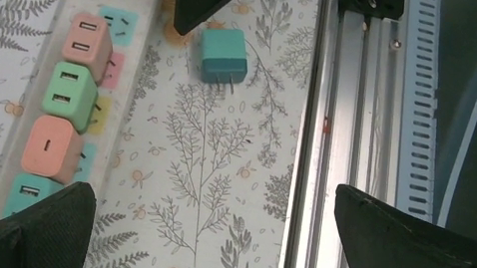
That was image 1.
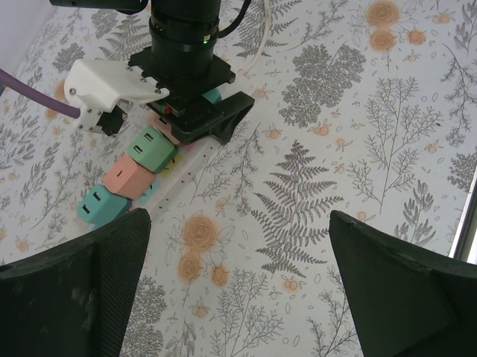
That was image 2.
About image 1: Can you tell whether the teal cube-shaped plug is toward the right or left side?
left
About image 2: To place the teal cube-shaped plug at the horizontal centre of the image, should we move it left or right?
right
